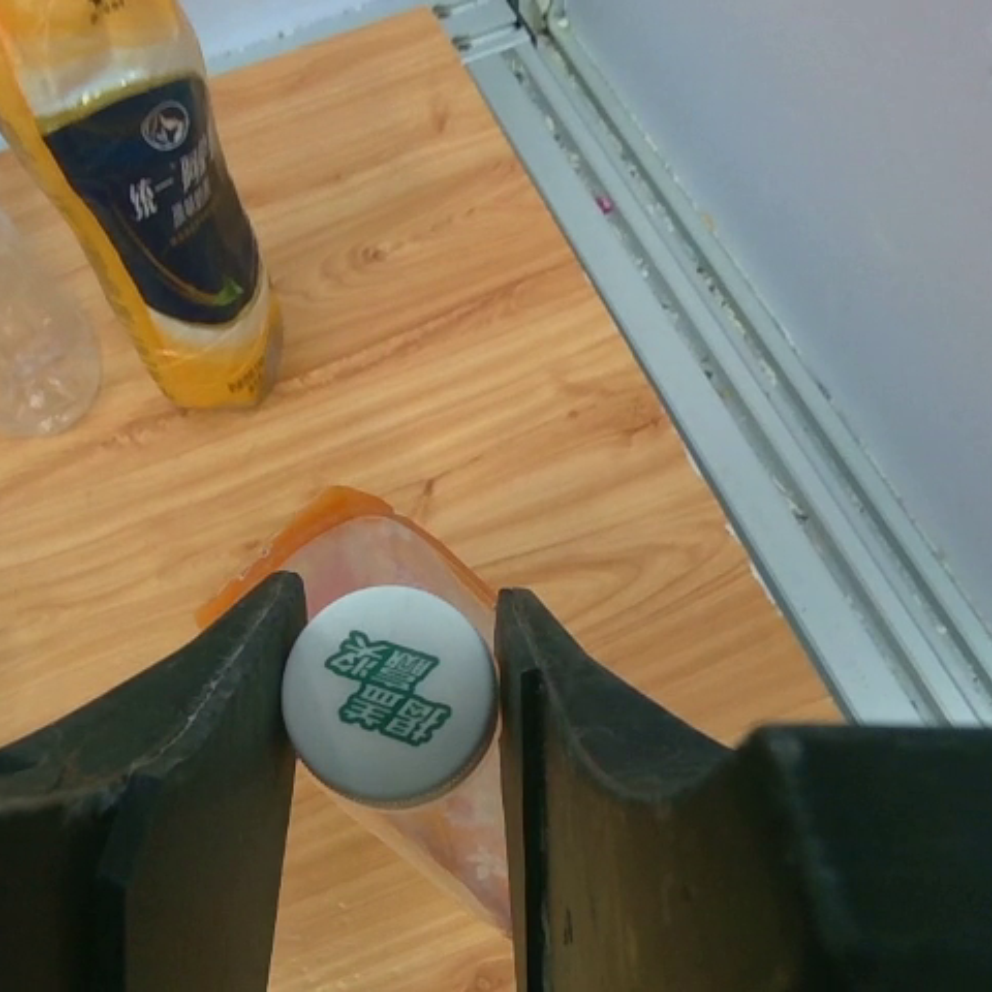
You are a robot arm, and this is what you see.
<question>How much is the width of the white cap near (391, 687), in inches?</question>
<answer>1.1</answer>
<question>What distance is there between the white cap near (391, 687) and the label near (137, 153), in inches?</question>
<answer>8.1</answer>
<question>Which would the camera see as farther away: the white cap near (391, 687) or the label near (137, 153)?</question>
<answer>label</answer>
